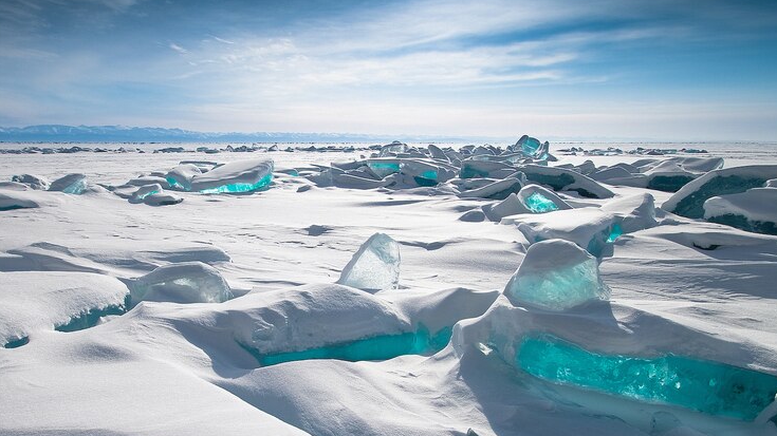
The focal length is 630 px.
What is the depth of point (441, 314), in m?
3.187
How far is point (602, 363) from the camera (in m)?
2.544
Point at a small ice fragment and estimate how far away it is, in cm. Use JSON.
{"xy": [556, 278], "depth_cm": 282.0}
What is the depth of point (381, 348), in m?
2.897
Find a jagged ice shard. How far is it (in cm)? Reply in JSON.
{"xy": [651, 378], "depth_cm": 248.7}
